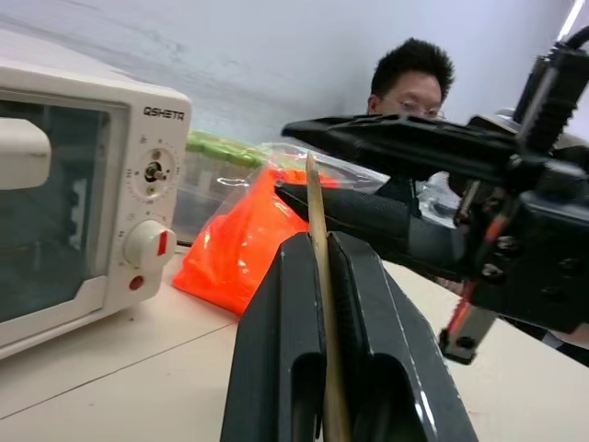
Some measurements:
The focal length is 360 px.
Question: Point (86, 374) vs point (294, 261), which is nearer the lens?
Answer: Point (294, 261)

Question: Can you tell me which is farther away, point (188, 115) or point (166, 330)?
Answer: Point (166, 330)

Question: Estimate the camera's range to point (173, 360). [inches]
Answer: 11.5 inches

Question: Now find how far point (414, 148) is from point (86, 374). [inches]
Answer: 10.4 inches

